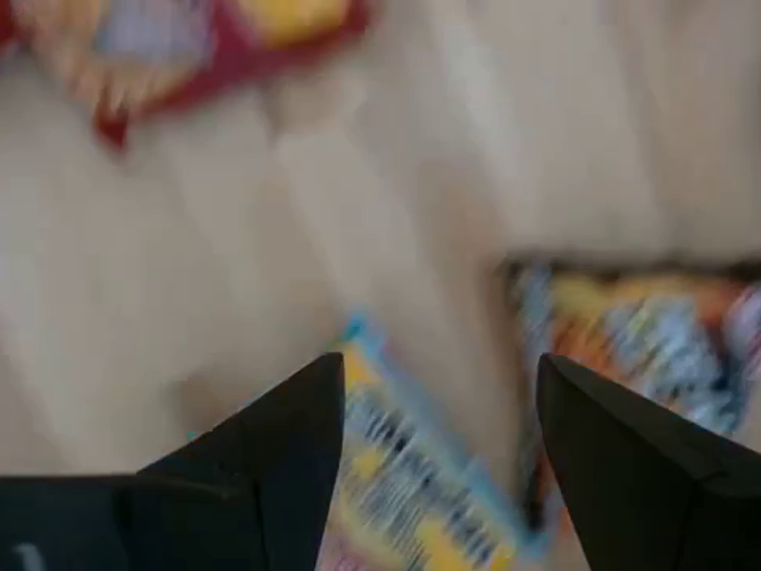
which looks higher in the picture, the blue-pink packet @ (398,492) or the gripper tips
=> the gripper tips
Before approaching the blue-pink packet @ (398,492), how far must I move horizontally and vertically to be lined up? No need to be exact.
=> 1 centimetre left, 9 centimetres down
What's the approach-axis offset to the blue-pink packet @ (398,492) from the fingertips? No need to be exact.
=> approx. 7 centimetres
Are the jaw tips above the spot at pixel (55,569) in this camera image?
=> yes
